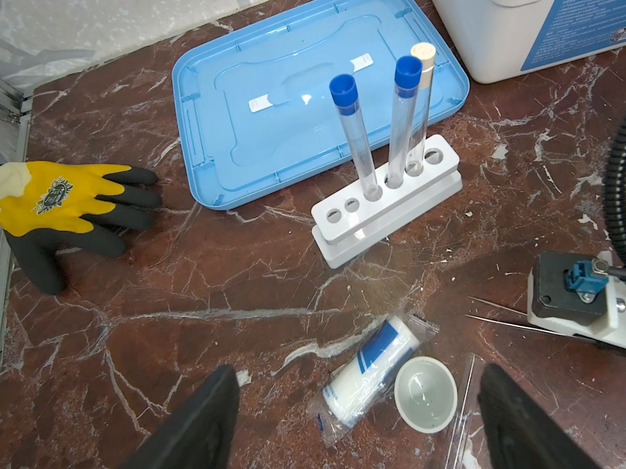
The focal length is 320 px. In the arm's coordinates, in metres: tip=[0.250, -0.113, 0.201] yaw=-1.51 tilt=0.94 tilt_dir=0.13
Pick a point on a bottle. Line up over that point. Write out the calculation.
Bottle: at (373, 362)
Where the gripper would land: (377, 378)
Error right in the image: about -0.002 m
Error up in the image: about 0.010 m
Image right, in the arm's axes = (cos(yaw), sin(yaw)) = (cos(-1.51), sin(-1.51)) = (0.061, -0.998)
Image up, in the arm's axes = (-sin(yaw), cos(yaw)) = (0.998, 0.061)
Move = error right * image right + error up * image up = -0.002 * (0.061, -0.998) + 0.010 * (0.998, 0.061) = (0.010, 0.003) m
New position = tip + move = (0.250, -0.113) + (0.010, 0.003) = (0.260, -0.110) m
Distance to move = sqrt(0.010^2 + 0.003^2) = 0.010 m
Lined up to begin with (within 0.02 m)? 0.010 < 0.02, so yes
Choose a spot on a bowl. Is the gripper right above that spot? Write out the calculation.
Bowl: at (426, 394)
Where the gripper would land: (377, 378)
Error right in the image: about 0.036 m
Error up in the image: about -0.010 m
Image right, in the arm's axes = (cos(yaw), sin(yaw)) = (cos(-1.51), sin(-1.51)) = (0.061, -0.998)
Image up, in the arm's axes = (-sin(yaw), cos(yaw)) = (0.998, 0.061)
Move = error right * image right + error up * image up = 0.036 * (0.061, -0.998) + (-0.010) * (0.998, 0.061) = (-0.008, -0.037) m
New position = tip + move = (0.250, -0.113) + (-0.008, -0.037) = (0.242, -0.150) m
Distance to move = sqrt((-0.008)^2 + (-0.037)^2) = 0.038 m
Lined up (within 0.02 m)? 0.038 >= 0.02, so no
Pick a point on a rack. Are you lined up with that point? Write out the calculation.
Rack: at (387, 212)
Where the gripper would land: (377, 378)
Error right in the image: about 0.015 m
Error up in the image: about 0.125 m
Image right, in the arm's axes = (cos(yaw), sin(yaw)) = (cos(-1.51), sin(-1.51)) = (0.061, -0.998)
Image up, in the arm's axes = (-sin(yaw), cos(yaw)) = (0.998, 0.061)
Move = error right * image right + error up * image up = 0.015 * (0.061, -0.998) + 0.125 * (0.998, 0.061) = (0.126, -0.007) m
New position = tip + move = (0.250, -0.113) + (0.126, -0.007) = (0.376, -0.120) m
Distance to move = sqrt(0.126^2 + (-0.007)^2) = 0.126 m
Lined up (within 0.02 m)? 0.126 >= 0.02, so no
